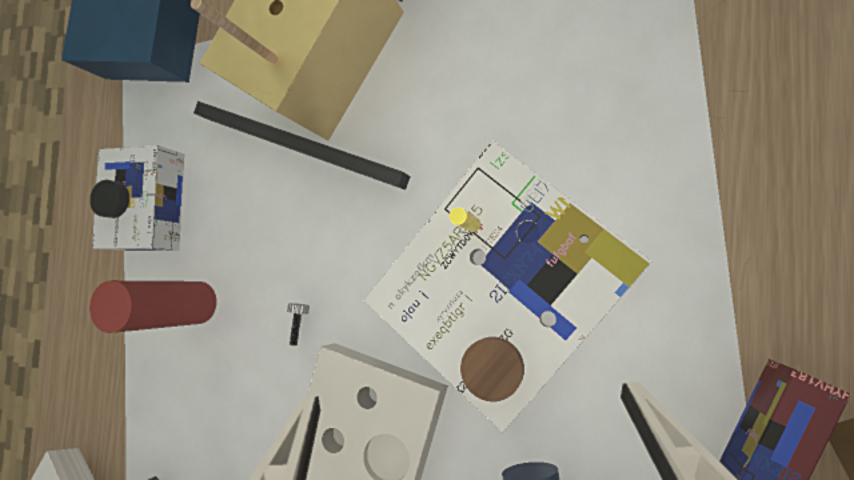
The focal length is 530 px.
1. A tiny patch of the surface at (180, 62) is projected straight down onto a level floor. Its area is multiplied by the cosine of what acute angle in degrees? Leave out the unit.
90
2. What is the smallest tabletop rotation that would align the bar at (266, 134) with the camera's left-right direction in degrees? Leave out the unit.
21
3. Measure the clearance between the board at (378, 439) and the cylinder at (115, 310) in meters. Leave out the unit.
0.10
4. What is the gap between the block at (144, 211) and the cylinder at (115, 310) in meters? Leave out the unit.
0.03
